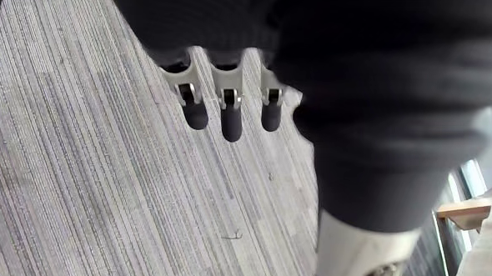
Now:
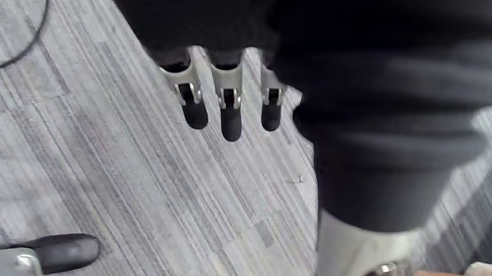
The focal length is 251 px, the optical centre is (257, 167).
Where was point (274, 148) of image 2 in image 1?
[214, 201]
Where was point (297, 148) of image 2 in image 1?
[238, 203]
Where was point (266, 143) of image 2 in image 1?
[206, 195]
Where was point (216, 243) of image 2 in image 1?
out of view
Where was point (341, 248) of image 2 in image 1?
on the gripper
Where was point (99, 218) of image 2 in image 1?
out of view
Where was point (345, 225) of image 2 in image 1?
on the gripper
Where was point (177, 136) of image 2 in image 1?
[109, 178]
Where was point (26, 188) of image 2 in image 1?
out of view
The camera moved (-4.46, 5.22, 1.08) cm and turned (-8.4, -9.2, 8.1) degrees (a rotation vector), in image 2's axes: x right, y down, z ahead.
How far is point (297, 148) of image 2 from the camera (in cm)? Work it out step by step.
Same point in image 1: (238, 203)
Lens distortion: small
Corrected for the turn = (238, 203) rotated by (8.4, 9.2, -8.1) degrees = (281, 165)
Parallax in y = 165 − 148 = 17 px
Pixels from centre = 165 − 167 = -2 px
Depth = (focal length × move down − pixels from centre × move ahead) / parallax = (251 × 5.22 − (-2) × 1.08) / 17 = (1310.22 − (-2.16)) / 17 = 1312.38 / 17 = 77.2 cm
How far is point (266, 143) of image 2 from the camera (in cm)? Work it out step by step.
Same point in image 1: (206, 195)
Lens distortion: small
Corrected for the turn = (206, 195) rotated by (8.4, 9.2, -8.1) degrees = (249, 162)
Parallax in y = 162 − 143 = 19 px
Pixels from centre = 162 − 167 = -5 px
Depth = (focal length × move down − pixels from centre × move ahead) / parallax = (251 × 5.22 − (-5) × 1.08) / 19 = (1310.22 − (-5.4)) / 19 = 1315.62 / 19 = 69.2 cm
